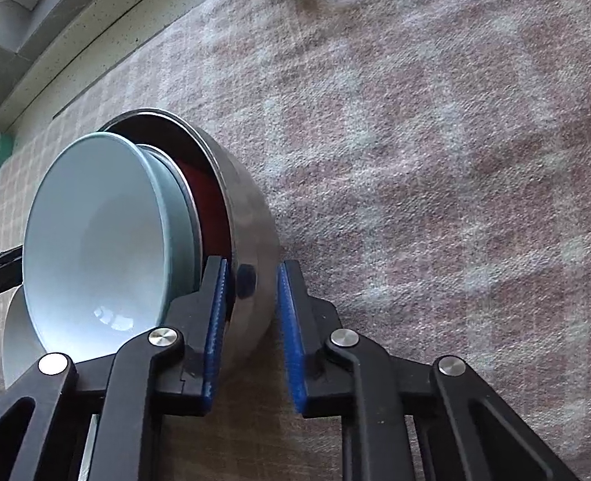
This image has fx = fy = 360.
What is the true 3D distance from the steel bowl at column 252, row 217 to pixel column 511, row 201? 0.115 metres
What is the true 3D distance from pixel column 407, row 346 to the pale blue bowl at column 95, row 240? 0.156 metres
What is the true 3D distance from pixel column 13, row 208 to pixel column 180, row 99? 0.356 metres
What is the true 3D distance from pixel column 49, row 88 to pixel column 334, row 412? 0.651 metres
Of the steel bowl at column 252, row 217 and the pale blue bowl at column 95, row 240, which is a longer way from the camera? the pale blue bowl
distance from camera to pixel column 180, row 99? 0.240 metres
